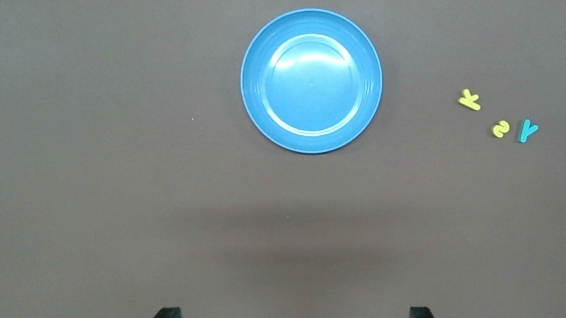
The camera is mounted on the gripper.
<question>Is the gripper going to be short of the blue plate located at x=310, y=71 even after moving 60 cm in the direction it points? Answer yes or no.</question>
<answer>no</answer>
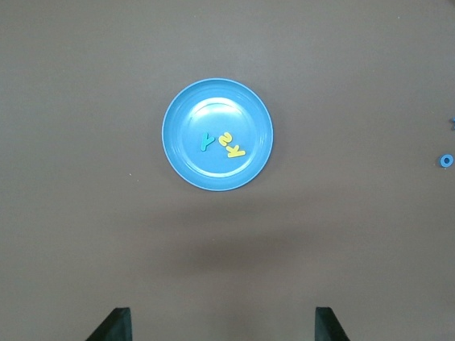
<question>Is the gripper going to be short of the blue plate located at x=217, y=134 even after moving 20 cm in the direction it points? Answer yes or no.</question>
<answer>yes</answer>
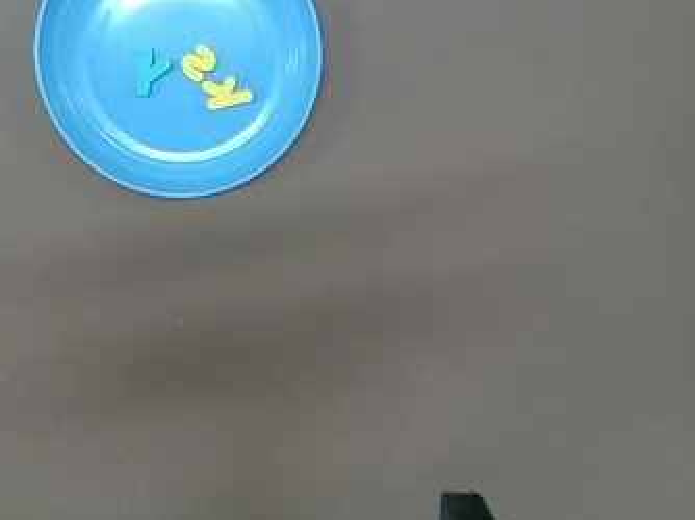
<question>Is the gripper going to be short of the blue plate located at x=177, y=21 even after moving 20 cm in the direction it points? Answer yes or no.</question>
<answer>yes</answer>
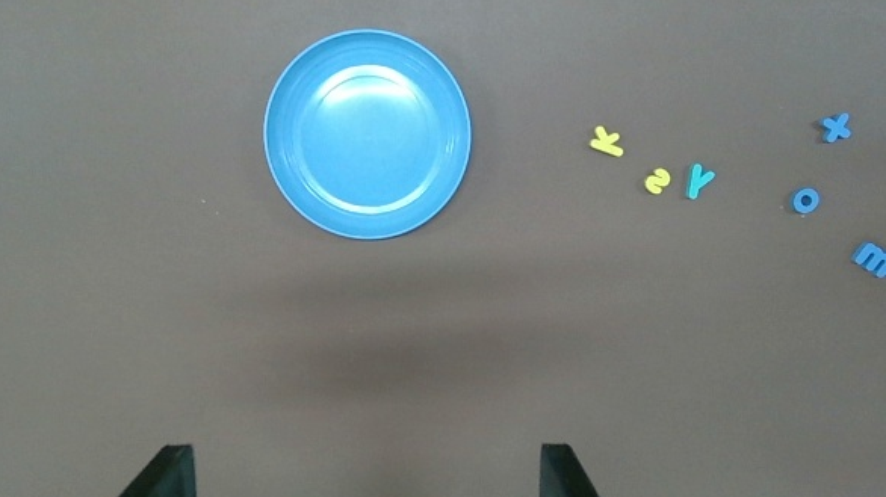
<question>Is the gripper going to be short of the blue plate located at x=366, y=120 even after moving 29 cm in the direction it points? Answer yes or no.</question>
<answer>yes</answer>
